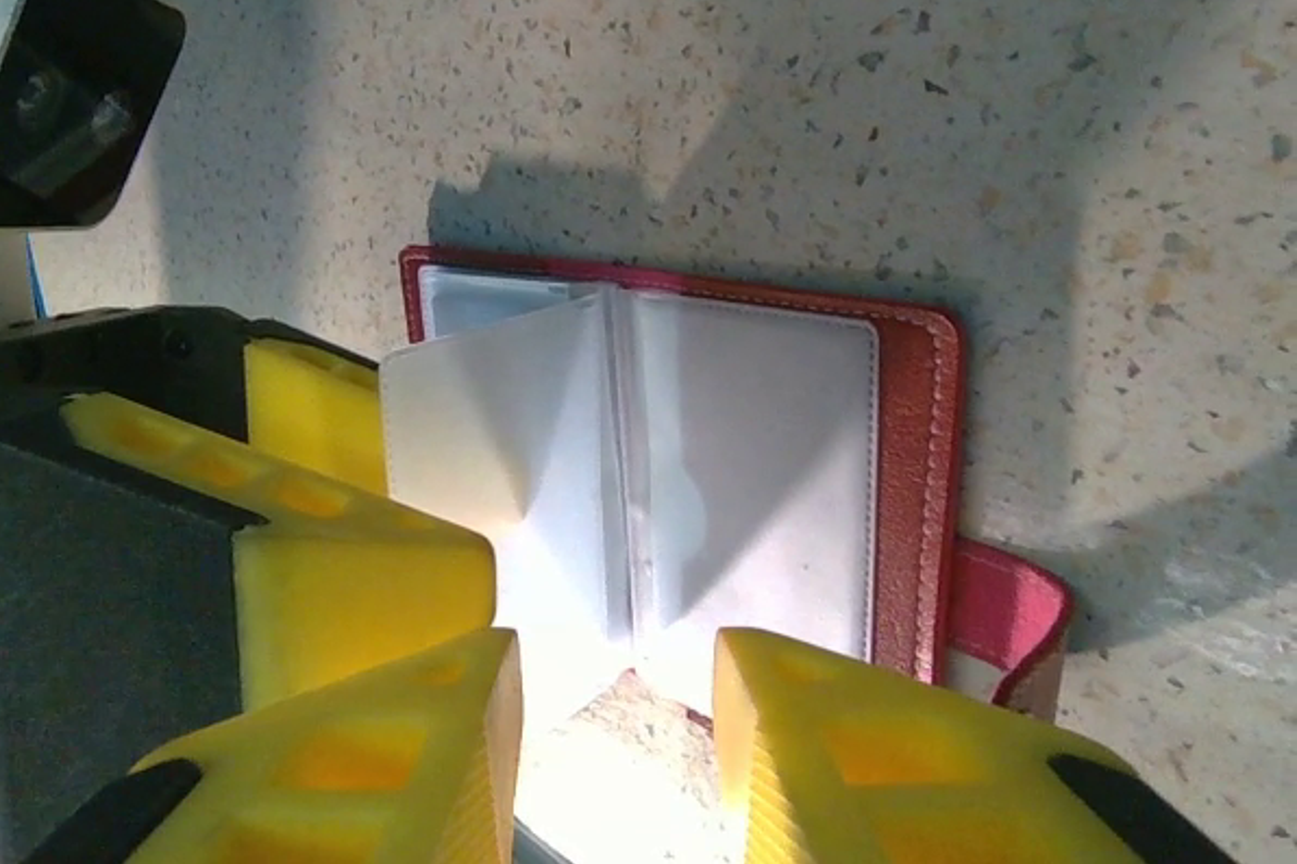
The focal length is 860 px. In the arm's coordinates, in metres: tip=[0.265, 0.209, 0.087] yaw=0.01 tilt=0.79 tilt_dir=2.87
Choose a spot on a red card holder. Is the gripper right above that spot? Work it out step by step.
Red card holder: at (960, 595)
Where the gripper would land: (918, 475)
Error right in the picture ≈ 0.008 m
Error up in the picture ≈ -0.021 m
Picture right, in the arm's axes = (cos(yaw), sin(yaw)) = (cos(0.01), sin(0.01)) = (1.000, 0.010)
Picture up, in the arm's axes = (-sin(yaw), cos(yaw)) = (-0.010, 1.000)
Move = error right * picture right + error up * picture up = 0.008 * (1.000, 0.010) + (-0.021) * (-0.010, 1.000) = (0.008, -0.021) m
Target = tip + move = (0.265, 0.209) + (0.008, -0.021) = (0.273, 0.188) m
Distance to move = sqrt(0.008^2 + (-0.021)^2) = 0.022 m
Lined up (within 0.02 m)? 0.022 >= 0.02, so no
